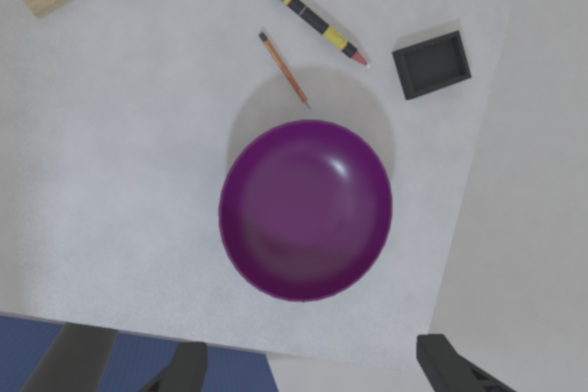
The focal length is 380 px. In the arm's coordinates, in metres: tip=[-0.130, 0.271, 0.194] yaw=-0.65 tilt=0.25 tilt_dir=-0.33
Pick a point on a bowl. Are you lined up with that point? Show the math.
Bowl: pixel (305, 211)
Going straight down, the gripper lands at: (229, 208)
Error right in the picture ~ 0.095 m
Error up in the picture ~ -0.013 m
Picture right, in the arm's axes = (cos(yaw), sin(yaw)) = (cos(-0.65), sin(-0.65)) = (0.796, -0.605)
Picture up, in the arm's axes = (-sin(yaw), cos(yaw)) = (0.605, 0.796)
Move = error right * picture right + error up * picture up = 0.095 * (0.796, -0.605) + (-0.013) * (0.605, 0.796) = (0.068, -0.068) m
Target = tip + move = (-0.130, 0.271) + (0.068, -0.068) = (-0.062, 0.203) m
Length of the move = sqrt(0.068**2 + (-0.068)**2) = 0.096 m
Lined up (within 0.02 m)? 0.096 >= 0.02, so no
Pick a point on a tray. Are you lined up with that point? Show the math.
Tray: pixel (431, 65)
Going straight down, the gripper lands at: (229, 208)
Error right in the picture ~ 0.275 m
Error up in the picture ~ 0.167 m
Picture right, in the arm's axes = (cos(yaw), sin(yaw)) = (cos(-0.65), sin(-0.65)) = (0.796, -0.605)
Picture up, in the arm's axes = (-sin(yaw), cos(yaw)) = (0.605, 0.796)
Move = error right * picture right + error up * picture up = 0.275 * (0.796, -0.605) + 0.167 * (0.605, 0.796) = (0.320, -0.033) m
Target = tip + move = (-0.130, 0.271) + (0.320, -0.033) = (0.190, 0.238) m
Length of the move = sqrt(0.320**2 + (-0.033)**2) = 0.322 m
Lined up (within 0.02 m)? 0.322 >= 0.02, so no
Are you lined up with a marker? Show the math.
Marker: pixel (319, 24)
Going straight down, the gripper lands at: (229, 208)
Error right in the picture ~ 0.114 m
Error up in the picture ~ 0.209 m
Picture right, in the arm's axes = (cos(yaw), sin(yaw)) = (cos(-0.65), sin(-0.65)) = (0.796, -0.605)
Picture up, in the arm's axes = (-sin(yaw), cos(yaw)) = (0.605, 0.796)
Move = error right * picture right + error up * picture up = 0.114 * (0.796, -0.605) + 0.209 * (0.605, 0.796) = (0.217, 0.097) m
Target = tip + move = (-0.130, 0.271) + (0.217, 0.097) = (0.087, 0.368) m
Length of the move = sqrt(0.217**2 + 0.097**2) = 0.238 m
Lined up (within 0.02 m)? 0.238 >= 0.02, so no
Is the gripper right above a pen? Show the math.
Pen: pixel (284, 69)
Going straight down, the gripper lands at: (229, 208)
Error right in the picture ~ 0.072 m
Error up in the picture ~ 0.156 m
Picture right, in the arm's axes = (cos(yaw), sin(yaw)) = (cos(-0.65), sin(-0.65)) = (0.796, -0.605)
Picture up, in the arm's axes = (-sin(yaw), cos(yaw)) = (0.605, 0.796)
Move = error right * picture right + error up * picture up = 0.072 * (0.796, -0.605) + 0.156 * (0.605, 0.796) = (0.152, 0.081) m
Target = tip + move = (-0.130, 0.271) + (0.152, 0.081) = (0.022, 0.352) m
Length of the move = sqrt(0.152**2 + 0.081**2) = 0.172 m
Lined up (within 0.02 m)? 0.172 >= 0.02, so no
